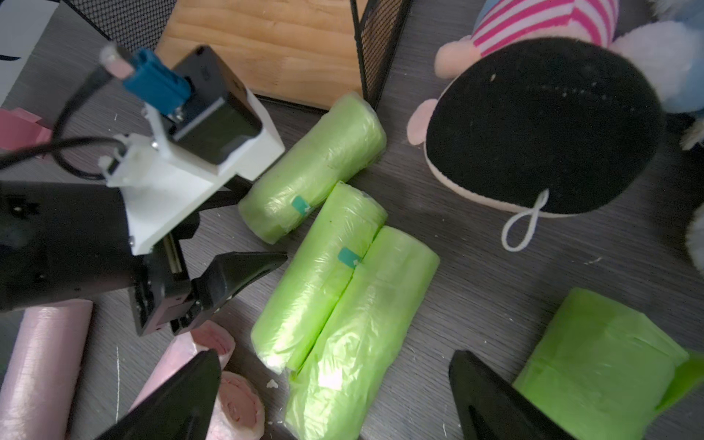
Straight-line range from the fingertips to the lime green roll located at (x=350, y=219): 10.3 centimeters.
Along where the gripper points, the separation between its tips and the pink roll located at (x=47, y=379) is 8.5 centimeters.
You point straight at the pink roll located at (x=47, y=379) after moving 28.5 centimeters left and 14.7 centimeters down.
